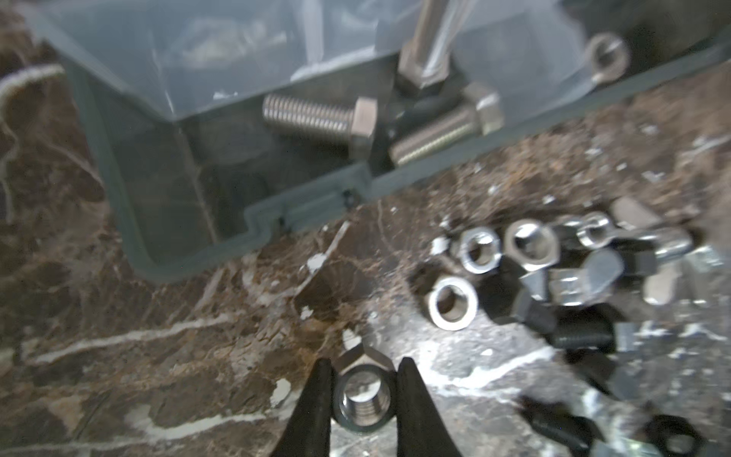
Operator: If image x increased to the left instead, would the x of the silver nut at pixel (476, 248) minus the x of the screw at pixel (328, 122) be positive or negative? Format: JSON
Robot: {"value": "negative"}
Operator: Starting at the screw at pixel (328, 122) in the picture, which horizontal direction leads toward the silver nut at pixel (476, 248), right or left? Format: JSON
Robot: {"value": "right"}
